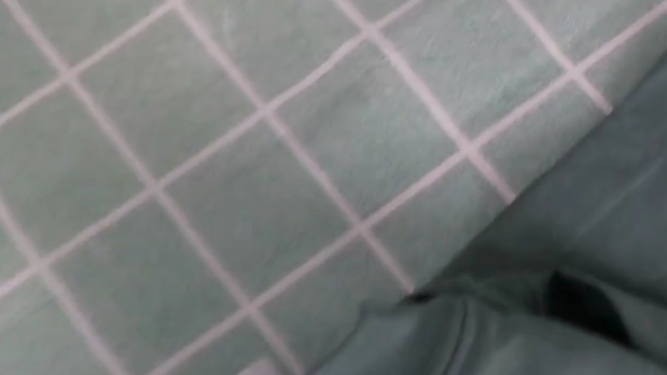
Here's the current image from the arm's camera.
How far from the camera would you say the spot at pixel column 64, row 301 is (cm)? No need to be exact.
roughly 29 cm

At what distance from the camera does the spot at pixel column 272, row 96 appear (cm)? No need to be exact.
roughly 30 cm

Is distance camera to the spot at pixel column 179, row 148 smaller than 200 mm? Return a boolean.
false

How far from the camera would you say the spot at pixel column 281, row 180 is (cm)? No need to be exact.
roughly 29 cm

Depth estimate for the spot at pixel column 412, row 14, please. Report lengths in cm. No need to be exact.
roughly 30 cm

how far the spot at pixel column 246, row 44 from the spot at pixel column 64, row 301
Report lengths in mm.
roughly 92 mm

